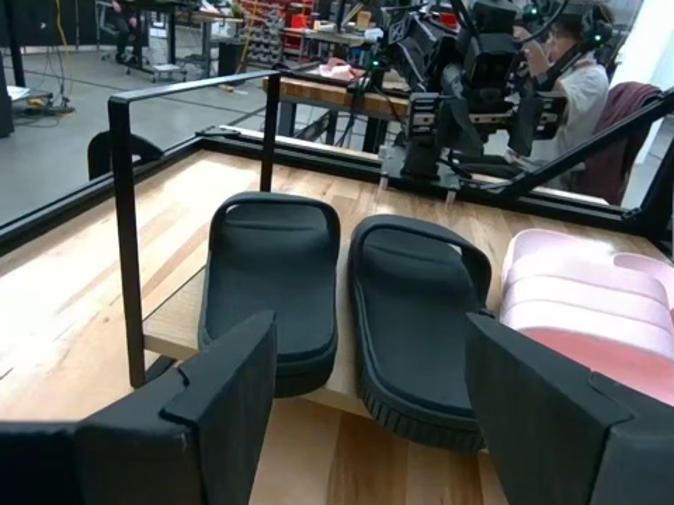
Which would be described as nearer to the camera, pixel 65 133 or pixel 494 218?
pixel 494 218

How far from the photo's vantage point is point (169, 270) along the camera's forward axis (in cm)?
41.9

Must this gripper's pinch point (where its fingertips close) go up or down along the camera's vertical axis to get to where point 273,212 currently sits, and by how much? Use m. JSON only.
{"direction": "up", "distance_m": 0.052}

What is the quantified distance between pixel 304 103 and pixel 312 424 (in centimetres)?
161.2

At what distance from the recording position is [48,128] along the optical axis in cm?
359.7

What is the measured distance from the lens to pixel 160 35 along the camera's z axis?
5720 millimetres

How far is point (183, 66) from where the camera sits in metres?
6.026

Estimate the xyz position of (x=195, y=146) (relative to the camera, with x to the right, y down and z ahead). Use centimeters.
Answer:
(-23.3, -17.5, 74.9)

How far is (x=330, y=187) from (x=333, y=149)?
17.3 cm

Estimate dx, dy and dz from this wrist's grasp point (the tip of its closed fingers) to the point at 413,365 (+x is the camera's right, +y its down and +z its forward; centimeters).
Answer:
(3.0, 3.9, 12.7)

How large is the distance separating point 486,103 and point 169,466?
21.31 inches

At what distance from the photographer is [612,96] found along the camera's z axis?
2.038 m

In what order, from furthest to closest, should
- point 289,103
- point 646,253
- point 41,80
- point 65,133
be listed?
point 41,80 > point 65,133 > point 289,103 > point 646,253

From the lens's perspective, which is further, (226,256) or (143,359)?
(226,256)

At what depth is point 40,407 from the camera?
0.867ft

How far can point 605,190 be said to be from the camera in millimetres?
2026

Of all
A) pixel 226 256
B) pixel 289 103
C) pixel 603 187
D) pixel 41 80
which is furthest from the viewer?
pixel 41 80

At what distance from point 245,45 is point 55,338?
6.409 m

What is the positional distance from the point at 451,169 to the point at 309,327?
0.568m

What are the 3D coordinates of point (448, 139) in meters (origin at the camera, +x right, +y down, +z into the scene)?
(0.144, -0.146, 0.588)

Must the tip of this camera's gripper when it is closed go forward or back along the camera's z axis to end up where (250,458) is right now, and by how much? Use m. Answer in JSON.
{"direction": "back", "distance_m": 0.025}

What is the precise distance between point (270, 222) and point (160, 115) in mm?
4541

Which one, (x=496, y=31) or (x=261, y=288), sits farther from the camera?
(x=496, y=31)

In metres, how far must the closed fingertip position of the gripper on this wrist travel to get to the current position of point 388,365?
0.131

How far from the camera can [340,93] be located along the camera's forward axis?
1.704m

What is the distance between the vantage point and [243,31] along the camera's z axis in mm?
6009

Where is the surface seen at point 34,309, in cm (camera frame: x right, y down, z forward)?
(-23.0, 4.3, 34.1)
